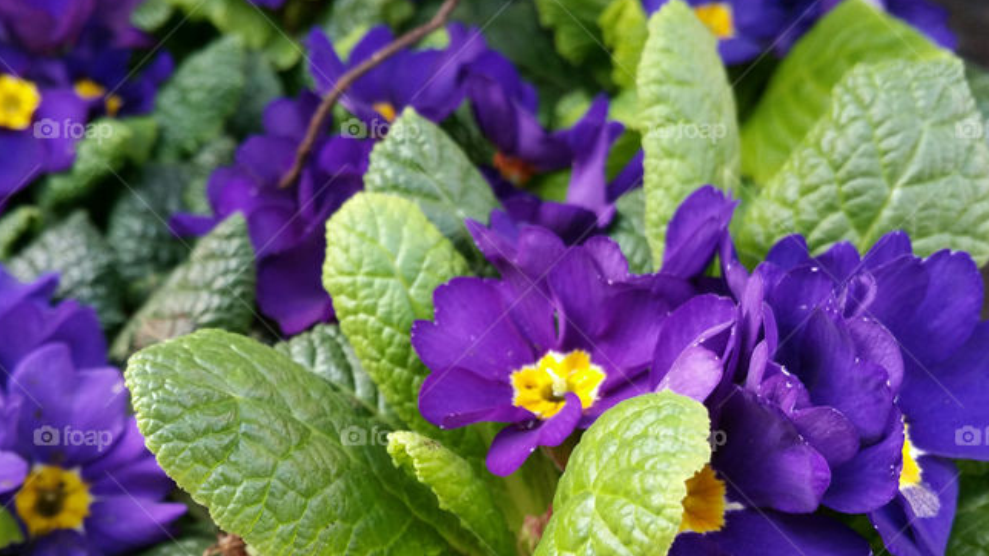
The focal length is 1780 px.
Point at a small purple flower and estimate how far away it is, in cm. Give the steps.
Location: (538, 341)
Edges: (421, 409), (658, 277)
Apparent span = √((658 - 421)² + (409 - 277)²) = 271 px
Actual span ≈ 4.6 cm
Depth = focal length × actual span / apparent span = 1780 × 4.6 / 271 = 30.2 cm
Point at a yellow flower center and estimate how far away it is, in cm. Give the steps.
Location: (556, 383)
Edges: (515, 393), (604, 370)
Apparent span = √((604 - 515)² + (393 - 370)²) = 92 px
Actual span ≈ 1.6 cm
Depth = focal length × actual span / apparent span = 1780 × 1.6 / 92 = 31.0 cm
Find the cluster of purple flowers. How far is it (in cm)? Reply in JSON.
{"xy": [767, 386], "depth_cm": 27.0}
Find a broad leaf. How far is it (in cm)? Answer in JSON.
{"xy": [286, 466], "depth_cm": 28.2}
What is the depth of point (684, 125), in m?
0.322
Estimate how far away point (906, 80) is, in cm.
31.8
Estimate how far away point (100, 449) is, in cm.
36.0
